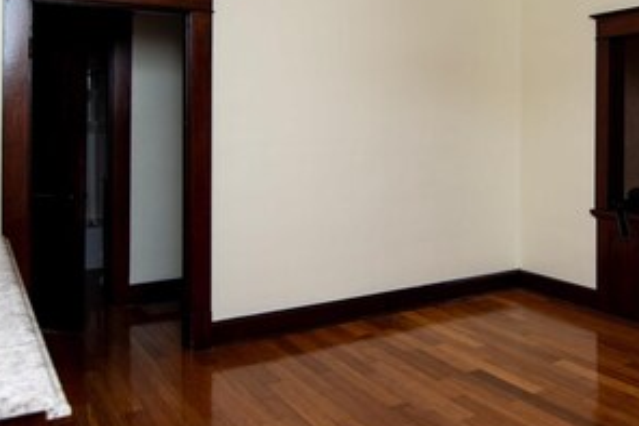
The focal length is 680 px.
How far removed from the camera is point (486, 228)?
5.73 metres

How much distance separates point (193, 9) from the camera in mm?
4483

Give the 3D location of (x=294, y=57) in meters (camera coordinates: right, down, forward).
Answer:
(-0.16, -1.11, 4.84)

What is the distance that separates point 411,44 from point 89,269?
3.91 meters

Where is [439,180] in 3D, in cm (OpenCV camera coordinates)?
(100, -27, 549)

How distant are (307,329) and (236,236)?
85 centimetres

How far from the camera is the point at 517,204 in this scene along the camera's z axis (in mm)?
5858

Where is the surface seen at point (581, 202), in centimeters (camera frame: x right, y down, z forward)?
(211, -8, 518)

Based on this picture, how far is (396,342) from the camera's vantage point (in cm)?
462

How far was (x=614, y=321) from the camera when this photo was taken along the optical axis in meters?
4.78

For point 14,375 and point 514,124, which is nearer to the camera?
point 14,375

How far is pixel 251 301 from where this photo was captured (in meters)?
4.88

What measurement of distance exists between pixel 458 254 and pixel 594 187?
1.28m

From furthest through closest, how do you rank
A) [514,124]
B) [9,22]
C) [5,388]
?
[514,124] > [9,22] > [5,388]

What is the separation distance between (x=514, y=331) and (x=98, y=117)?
177 inches

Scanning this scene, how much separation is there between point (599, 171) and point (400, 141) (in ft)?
5.17

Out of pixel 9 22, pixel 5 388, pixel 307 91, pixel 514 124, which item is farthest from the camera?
pixel 514 124

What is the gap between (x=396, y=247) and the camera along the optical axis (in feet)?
17.7

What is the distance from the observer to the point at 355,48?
5.03 metres

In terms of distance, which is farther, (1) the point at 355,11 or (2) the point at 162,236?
(2) the point at 162,236

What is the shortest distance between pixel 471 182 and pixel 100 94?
3.68m

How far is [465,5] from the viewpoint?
543 cm

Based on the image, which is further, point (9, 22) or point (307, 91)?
point (307, 91)
